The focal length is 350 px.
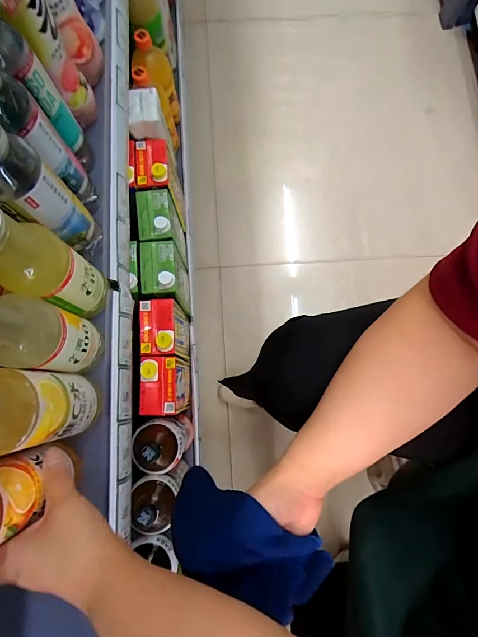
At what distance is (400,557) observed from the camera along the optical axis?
0.451 meters

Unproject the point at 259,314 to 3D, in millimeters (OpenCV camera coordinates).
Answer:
(55, -11, 931)

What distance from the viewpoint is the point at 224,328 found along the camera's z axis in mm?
913

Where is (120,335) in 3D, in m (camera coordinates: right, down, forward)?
(-0.146, 0.021, 0.426)

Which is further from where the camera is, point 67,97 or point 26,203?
point 67,97

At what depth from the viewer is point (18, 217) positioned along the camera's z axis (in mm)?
312

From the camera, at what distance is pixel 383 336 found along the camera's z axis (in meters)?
0.307

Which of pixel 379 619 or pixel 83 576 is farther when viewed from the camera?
pixel 379 619

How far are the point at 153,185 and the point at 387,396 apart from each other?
0.523m

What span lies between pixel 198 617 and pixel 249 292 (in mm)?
746

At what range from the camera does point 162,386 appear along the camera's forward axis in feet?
1.828

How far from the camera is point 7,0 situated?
0.310 m

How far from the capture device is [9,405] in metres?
0.255

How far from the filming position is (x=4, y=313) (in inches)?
10.29

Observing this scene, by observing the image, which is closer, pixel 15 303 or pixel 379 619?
pixel 15 303

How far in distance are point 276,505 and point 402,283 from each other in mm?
763

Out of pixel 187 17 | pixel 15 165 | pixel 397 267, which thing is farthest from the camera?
pixel 187 17

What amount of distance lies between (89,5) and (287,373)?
53.1cm

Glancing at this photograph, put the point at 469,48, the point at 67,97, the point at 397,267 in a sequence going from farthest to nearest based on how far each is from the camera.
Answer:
the point at 469,48 > the point at 397,267 > the point at 67,97

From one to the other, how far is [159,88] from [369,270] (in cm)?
64.3

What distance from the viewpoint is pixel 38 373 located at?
0.291 m

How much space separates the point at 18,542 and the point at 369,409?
303 millimetres

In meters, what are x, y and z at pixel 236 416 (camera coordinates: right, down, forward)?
(-0.006, 0.242, 0.855)
